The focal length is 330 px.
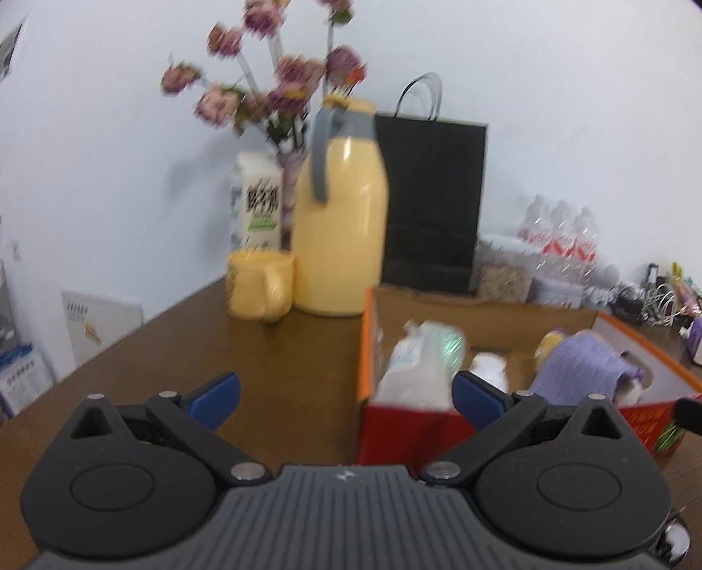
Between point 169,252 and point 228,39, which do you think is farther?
point 169,252

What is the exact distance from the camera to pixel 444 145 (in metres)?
0.533

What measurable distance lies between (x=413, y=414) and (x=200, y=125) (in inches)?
30.78

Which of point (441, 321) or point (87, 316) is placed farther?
point (87, 316)

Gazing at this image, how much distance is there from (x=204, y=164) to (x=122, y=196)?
0.948 feet

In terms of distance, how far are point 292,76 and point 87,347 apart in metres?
1.096

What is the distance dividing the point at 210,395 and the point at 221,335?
29.4 centimetres

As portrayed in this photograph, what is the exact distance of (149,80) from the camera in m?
0.644

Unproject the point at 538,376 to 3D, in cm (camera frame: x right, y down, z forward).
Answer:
(18.5, 8.9, 28.3)

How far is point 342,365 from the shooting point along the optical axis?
344mm

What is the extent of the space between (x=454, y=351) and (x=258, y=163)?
0.436 meters

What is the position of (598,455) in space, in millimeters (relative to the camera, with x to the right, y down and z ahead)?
(56, 38, 52)

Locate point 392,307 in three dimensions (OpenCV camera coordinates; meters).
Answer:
(0.048, 0.027, 0.386)

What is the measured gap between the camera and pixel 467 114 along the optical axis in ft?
1.987

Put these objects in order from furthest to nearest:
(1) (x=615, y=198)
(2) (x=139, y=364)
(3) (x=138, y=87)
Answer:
(3) (x=138, y=87) > (1) (x=615, y=198) > (2) (x=139, y=364)

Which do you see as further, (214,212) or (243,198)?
(214,212)

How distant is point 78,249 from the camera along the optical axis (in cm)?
80.2

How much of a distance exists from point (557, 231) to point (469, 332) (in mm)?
411

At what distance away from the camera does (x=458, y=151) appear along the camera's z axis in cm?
52.9

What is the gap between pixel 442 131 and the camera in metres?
0.527

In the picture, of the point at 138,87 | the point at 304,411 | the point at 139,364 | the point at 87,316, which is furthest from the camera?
the point at 87,316

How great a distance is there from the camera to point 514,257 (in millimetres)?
542

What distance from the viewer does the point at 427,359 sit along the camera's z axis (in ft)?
0.755
